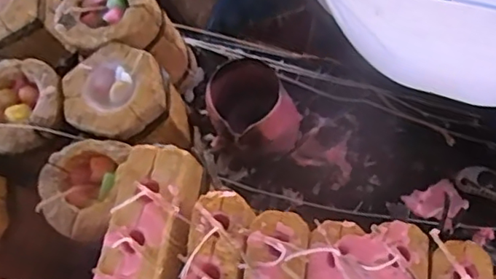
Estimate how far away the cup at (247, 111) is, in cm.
63.0
